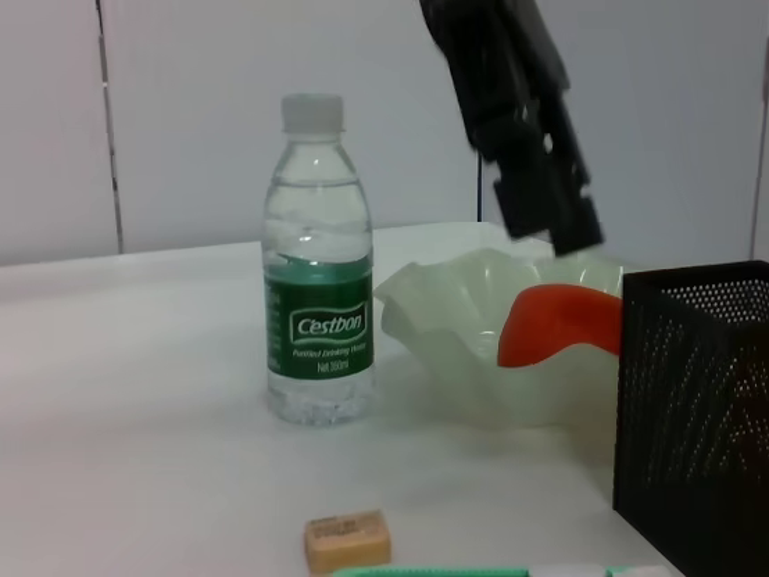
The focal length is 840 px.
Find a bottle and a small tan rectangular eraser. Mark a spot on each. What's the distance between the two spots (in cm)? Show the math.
Bottle: pixel (319, 236), depth ≈ 43.5 cm
Small tan rectangular eraser: pixel (350, 541), depth ≈ 33.1 cm
Gap across the image ≈ 12.4 cm
Depth gap = 43.5 - 33.1 = 10.4 cm
Distance = √(gap across the image² + depth gap²) = √(12.4² + 10.4²) = 16.2 cm
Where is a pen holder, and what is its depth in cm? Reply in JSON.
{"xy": [751, 361], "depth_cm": 29.4}
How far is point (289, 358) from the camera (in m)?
0.445
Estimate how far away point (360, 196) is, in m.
0.454
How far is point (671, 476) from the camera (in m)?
0.334
